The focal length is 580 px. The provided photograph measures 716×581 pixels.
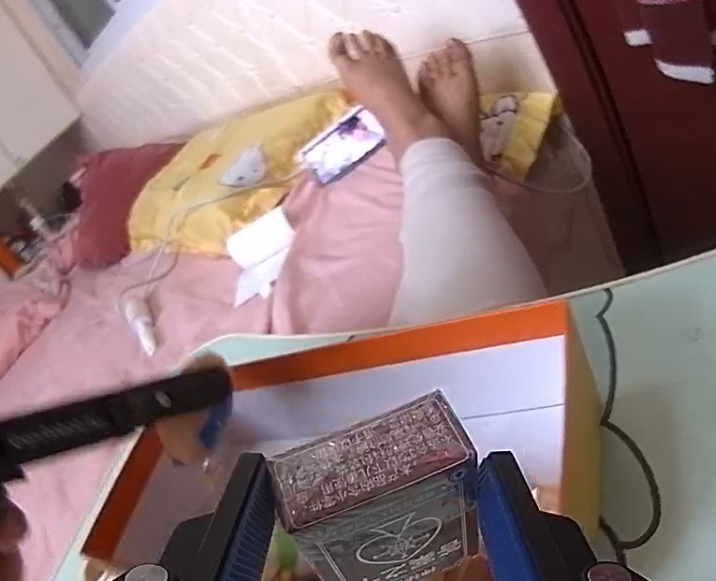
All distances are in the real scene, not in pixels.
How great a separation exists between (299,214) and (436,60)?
1.042 feet

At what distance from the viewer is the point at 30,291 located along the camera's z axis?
4.936 feet

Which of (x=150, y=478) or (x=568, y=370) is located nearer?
(x=568, y=370)

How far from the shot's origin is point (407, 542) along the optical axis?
0.119 m

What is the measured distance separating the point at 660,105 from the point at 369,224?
0.407 metres

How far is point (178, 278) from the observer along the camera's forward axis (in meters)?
1.032

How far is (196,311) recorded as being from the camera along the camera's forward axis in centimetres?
86.4

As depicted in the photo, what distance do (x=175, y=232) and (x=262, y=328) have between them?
0.488 metres

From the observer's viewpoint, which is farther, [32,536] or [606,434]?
[32,536]

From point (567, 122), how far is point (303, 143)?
0.441 metres

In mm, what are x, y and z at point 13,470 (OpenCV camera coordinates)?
(-110, 56, 154)

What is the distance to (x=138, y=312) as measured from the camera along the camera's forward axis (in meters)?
0.968

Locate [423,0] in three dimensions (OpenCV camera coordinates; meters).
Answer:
(0.091, -0.415, 0.749)

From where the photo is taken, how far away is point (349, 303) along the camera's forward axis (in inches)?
24.73

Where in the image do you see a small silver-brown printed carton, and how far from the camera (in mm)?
(385, 488), 104 mm

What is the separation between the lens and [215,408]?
0.763 ft

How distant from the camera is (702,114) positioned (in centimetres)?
59.9

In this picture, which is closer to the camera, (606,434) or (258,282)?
(606,434)
